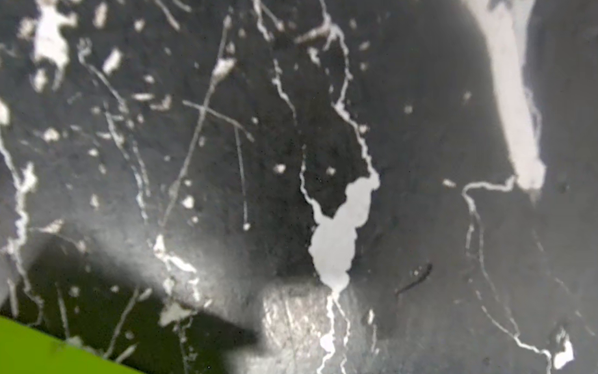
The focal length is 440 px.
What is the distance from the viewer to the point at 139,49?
8.8 cm

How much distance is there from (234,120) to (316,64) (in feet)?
0.066

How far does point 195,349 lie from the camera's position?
11.1 cm

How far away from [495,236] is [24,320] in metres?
0.112

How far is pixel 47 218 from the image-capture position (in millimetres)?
98

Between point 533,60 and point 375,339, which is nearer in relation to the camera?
point 533,60

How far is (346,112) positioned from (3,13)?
6.7 cm

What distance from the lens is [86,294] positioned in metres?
0.104

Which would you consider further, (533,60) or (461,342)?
(461,342)

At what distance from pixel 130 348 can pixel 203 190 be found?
0.043 meters

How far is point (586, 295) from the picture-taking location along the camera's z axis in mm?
110

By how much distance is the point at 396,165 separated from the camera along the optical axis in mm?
97

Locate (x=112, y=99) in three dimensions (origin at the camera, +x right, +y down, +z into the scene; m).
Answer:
(-0.037, -0.016, 0.091)

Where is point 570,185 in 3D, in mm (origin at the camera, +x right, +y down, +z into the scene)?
(65, 0, 100)

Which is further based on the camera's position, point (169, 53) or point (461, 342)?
point (461, 342)

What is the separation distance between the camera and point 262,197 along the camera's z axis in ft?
0.322

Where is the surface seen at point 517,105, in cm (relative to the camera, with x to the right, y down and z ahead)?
(4.8, -1.7, 9.3)

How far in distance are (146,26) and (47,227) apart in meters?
0.046

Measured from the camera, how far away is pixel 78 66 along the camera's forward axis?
0.089 m

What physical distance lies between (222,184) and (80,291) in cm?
4.1

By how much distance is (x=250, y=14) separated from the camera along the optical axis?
86 mm
